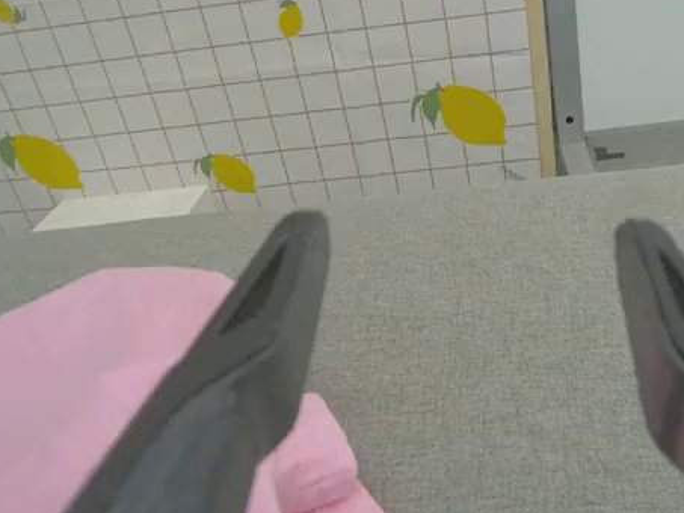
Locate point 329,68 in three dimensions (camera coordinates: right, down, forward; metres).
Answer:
(-0.013, -0.233, 0.918)

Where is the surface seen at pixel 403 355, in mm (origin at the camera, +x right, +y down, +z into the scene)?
(27, 41, 320)

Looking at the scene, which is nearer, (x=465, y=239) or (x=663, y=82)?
(x=465, y=239)

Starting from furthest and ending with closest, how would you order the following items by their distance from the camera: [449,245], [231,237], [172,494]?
[231,237]
[449,245]
[172,494]

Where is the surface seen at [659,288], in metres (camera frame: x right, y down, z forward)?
(0.040, 0.004, 0.091)

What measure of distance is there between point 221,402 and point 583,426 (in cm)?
21.3

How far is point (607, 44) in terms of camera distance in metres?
0.999

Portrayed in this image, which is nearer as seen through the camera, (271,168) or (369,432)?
(369,432)

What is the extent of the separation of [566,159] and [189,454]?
3.310 feet

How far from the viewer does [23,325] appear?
32.9 centimetres

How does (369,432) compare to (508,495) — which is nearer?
(508,495)

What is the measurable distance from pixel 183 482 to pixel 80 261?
1.359ft

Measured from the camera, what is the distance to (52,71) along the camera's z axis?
98.8 centimetres

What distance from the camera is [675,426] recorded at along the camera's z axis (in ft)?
0.277

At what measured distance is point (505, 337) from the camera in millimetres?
315

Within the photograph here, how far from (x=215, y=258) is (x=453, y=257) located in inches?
5.36

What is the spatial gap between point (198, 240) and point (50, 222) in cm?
66.4

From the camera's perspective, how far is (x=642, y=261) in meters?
0.095

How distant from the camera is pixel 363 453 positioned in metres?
0.280

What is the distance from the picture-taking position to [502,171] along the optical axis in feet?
3.097

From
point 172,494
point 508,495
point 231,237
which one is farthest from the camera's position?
point 231,237

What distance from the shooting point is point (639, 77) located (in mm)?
1017

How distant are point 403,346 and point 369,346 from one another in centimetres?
1.5
